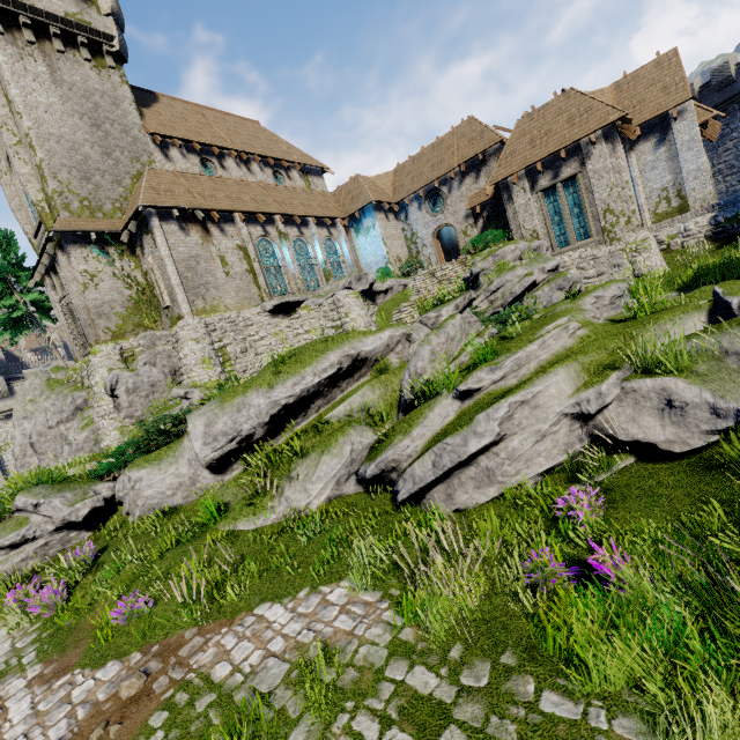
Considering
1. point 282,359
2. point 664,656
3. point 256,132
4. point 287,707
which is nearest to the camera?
point 664,656

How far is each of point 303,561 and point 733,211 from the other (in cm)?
2292

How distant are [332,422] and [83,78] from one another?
24.9 meters

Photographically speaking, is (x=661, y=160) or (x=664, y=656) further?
(x=661, y=160)

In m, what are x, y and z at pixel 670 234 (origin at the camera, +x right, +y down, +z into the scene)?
(15.24, -6.90, 18.80)

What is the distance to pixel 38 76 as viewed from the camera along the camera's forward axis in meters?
18.7

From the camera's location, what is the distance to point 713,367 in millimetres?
5285

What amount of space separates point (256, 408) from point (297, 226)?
19467mm

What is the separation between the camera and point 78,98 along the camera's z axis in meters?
19.8

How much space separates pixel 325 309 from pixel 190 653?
17708 mm

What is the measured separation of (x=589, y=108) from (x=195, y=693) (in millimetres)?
26408

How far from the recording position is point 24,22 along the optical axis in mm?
18266

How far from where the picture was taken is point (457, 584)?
4.89m

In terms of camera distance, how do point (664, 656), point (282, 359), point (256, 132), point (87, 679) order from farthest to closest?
point (256, 132)
point (282, 359)
point (87, 679)
point (664, 656)

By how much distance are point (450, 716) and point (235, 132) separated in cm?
3477

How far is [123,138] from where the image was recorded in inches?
833

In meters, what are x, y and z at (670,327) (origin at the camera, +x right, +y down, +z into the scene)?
(5.18, -0.73, 6.38)

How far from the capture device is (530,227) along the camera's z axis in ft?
70.9

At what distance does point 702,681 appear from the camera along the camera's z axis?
2.98 m

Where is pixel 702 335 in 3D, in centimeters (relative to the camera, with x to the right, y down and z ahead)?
(520, -53, 579)

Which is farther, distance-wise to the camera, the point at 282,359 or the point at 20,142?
the point at 20,142

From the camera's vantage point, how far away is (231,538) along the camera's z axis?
7.93 m

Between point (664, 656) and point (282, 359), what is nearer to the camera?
point (664, 656)
